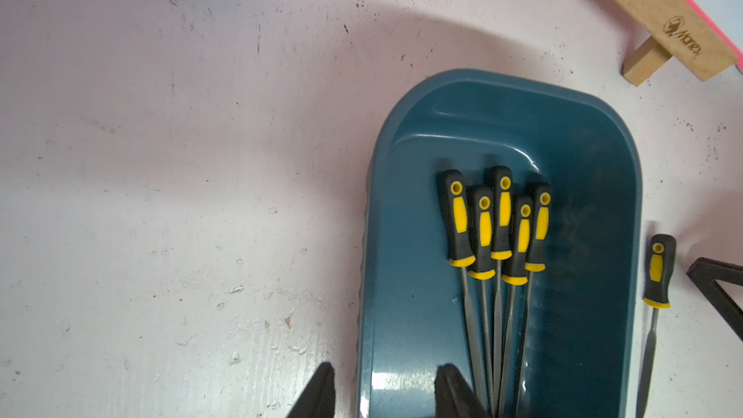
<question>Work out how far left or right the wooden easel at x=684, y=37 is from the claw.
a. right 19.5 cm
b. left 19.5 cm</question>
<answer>a.</answer>
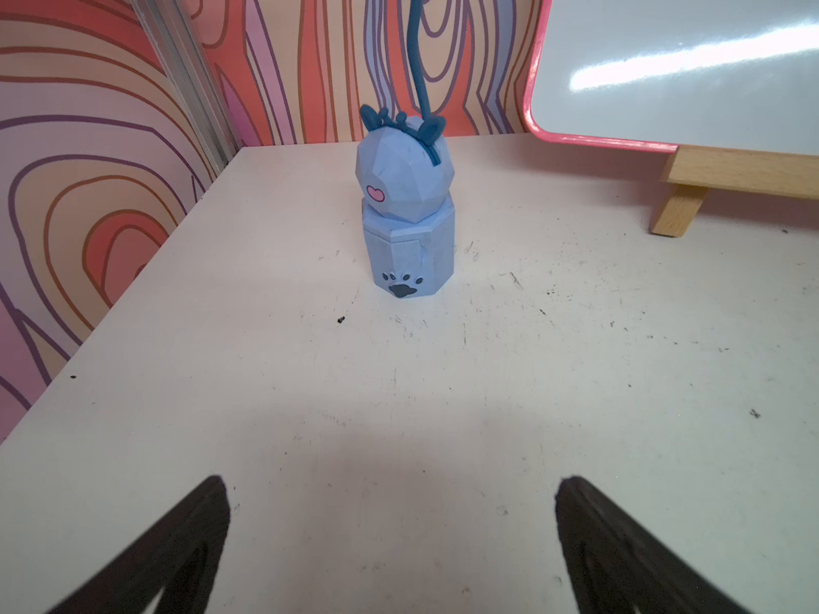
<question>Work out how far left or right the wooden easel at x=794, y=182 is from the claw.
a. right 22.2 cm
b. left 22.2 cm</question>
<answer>a.</answer>
